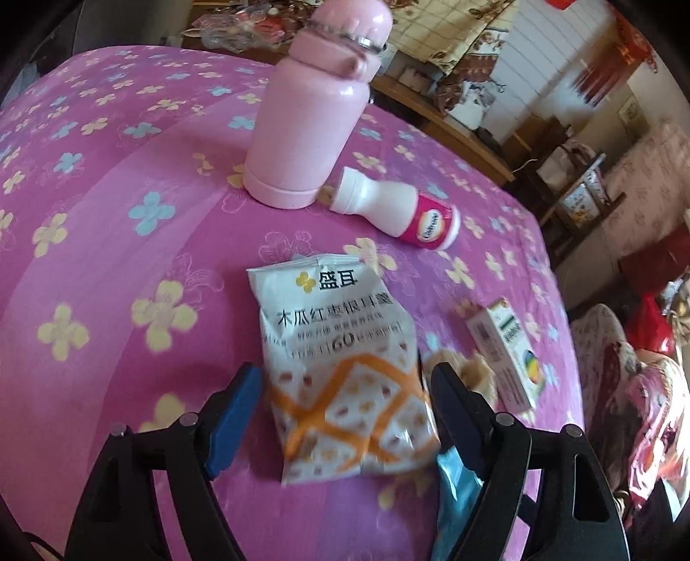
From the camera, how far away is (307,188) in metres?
0.181

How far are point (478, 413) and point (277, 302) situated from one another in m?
0.110

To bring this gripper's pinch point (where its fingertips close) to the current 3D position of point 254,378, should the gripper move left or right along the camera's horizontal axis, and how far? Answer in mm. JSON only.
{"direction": "left", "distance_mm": 37}

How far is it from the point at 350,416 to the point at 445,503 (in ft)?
0.315

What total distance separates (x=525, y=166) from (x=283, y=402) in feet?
5.744

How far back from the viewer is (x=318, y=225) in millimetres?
201

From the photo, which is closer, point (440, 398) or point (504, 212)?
point (440, 398)

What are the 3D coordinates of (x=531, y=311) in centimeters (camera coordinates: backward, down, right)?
(-30.4, 2.1, 26.4)

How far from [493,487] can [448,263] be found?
0.236m

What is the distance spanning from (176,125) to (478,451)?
0.339 m

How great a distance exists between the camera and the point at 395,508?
0.391 ft

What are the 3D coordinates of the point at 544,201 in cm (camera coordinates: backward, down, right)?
(-99.7, -48.4, 102.2)

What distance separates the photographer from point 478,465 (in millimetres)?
61

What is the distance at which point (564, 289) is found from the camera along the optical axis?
1.221 metres

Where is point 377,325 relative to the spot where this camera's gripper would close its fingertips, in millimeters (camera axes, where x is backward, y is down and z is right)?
(-12, -19, 18)

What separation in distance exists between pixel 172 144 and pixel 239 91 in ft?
0.604

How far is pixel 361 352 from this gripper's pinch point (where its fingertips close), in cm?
1.1

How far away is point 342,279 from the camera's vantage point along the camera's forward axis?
0.160 m

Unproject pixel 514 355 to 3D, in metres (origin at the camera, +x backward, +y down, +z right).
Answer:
(-0.191, 0.051, 0.148)

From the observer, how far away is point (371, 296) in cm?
15.5

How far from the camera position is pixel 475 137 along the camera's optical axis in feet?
3.566

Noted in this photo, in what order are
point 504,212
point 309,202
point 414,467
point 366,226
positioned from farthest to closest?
point 504,212 > point 366,226 > point 309,202 > point 414,467

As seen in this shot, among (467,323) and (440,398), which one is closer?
(440,398)

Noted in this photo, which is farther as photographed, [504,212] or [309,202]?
[504,212]

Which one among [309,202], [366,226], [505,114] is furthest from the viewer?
[505,114]

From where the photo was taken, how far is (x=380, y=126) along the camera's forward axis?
38.8cm

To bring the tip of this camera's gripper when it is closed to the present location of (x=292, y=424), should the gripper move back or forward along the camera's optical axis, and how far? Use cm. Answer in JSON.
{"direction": "back", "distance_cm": 2.3}
